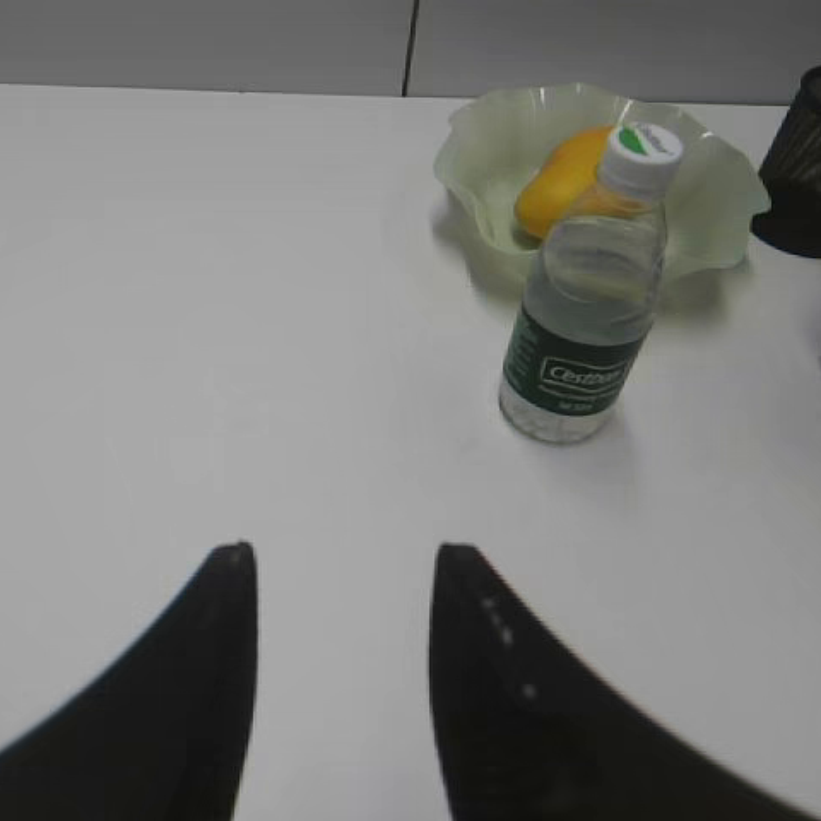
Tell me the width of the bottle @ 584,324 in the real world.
About 5.8 cm.
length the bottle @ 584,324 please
About 16.7 cm.
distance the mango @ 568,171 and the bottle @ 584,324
Around 19.5 cm.
